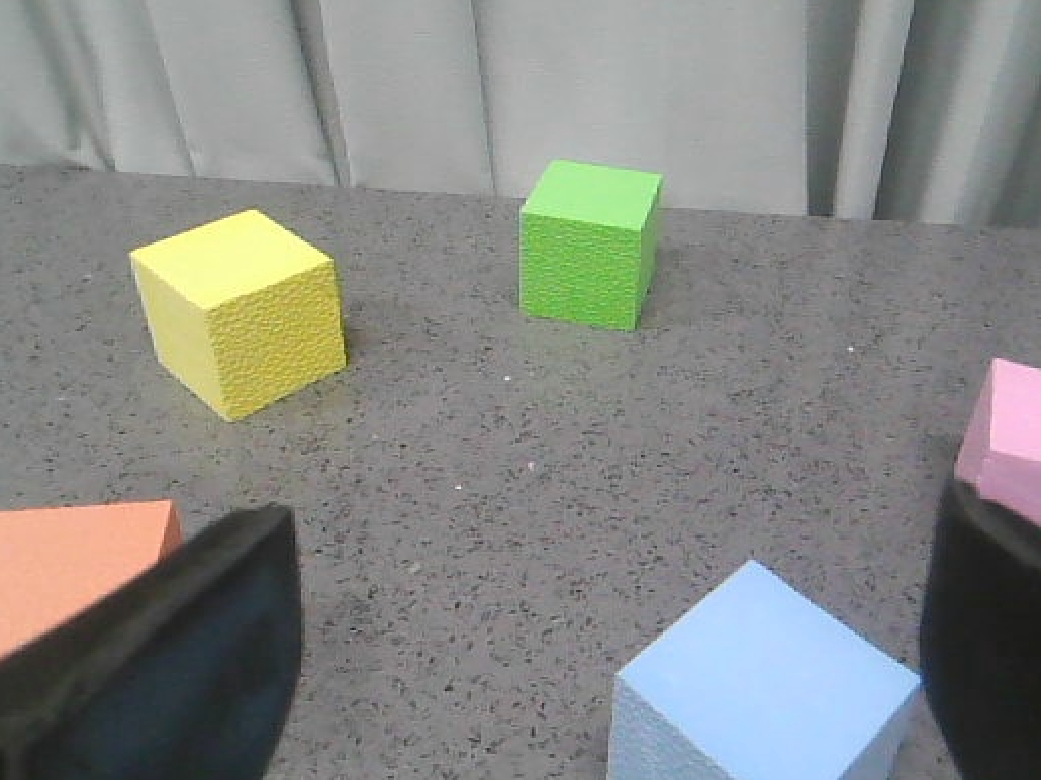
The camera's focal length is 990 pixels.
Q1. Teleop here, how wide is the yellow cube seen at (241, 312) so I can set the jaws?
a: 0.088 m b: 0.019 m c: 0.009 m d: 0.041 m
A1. a

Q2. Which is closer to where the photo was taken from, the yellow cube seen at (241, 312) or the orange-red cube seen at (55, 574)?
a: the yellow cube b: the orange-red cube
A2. b

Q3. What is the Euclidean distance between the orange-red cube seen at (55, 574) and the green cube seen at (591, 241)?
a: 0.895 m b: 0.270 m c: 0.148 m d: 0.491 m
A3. b

